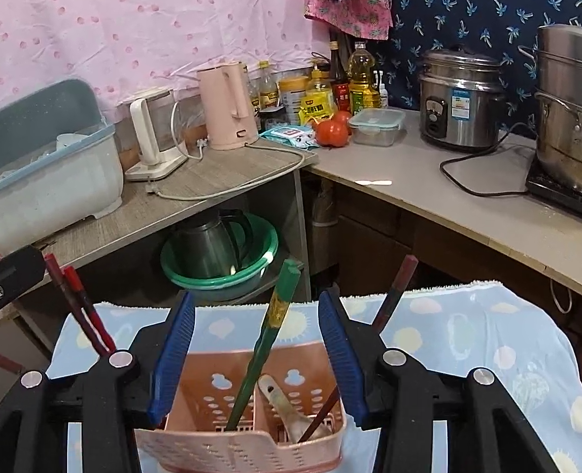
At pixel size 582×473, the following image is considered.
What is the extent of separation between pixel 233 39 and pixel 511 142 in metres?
0.951

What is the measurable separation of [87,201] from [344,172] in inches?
22.43

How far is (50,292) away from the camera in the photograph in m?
0.535

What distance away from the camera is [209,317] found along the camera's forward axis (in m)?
0.421

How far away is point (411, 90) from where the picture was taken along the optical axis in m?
1.077

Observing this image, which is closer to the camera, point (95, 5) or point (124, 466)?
point (124, 466)

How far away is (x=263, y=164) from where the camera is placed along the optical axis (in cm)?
72.5

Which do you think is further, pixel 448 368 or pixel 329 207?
pixel 329 207

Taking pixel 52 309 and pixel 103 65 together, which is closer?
pixel 52 309

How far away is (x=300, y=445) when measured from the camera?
0.589ft

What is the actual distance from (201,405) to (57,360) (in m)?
0.288

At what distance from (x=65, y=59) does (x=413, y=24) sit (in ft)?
3.626

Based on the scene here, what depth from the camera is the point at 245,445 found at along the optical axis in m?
0.170

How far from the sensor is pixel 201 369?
222 millimetres

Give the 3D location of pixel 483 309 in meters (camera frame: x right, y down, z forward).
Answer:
(0.253, 0.096, 0.349)

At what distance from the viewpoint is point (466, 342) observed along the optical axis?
1.036 ft

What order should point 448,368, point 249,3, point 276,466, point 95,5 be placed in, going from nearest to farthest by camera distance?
1. point 276,466
2. point 448,368
3. point 95,5
4. point 249,3

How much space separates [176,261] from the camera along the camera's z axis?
2.852 ft

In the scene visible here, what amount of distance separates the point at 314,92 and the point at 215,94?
310 mm

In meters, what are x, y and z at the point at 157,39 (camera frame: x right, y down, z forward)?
(-0.365, -0.557, 0.705)

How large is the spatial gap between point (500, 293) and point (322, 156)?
55.6 centimetres

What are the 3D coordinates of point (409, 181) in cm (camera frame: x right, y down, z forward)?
(25.7, -11.3, 63.6)

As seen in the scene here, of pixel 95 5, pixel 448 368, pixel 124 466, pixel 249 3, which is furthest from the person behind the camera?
pixel 249 3
